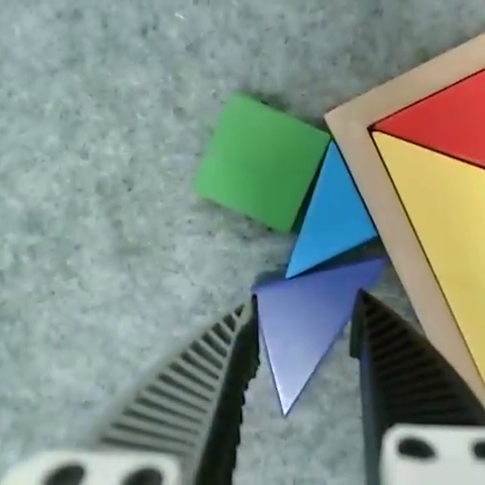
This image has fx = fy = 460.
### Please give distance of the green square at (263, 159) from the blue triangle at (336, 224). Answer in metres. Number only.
0.032

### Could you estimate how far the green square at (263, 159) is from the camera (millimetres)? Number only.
149

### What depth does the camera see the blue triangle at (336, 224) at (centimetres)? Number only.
15.1

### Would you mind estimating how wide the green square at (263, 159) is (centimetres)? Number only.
3.5

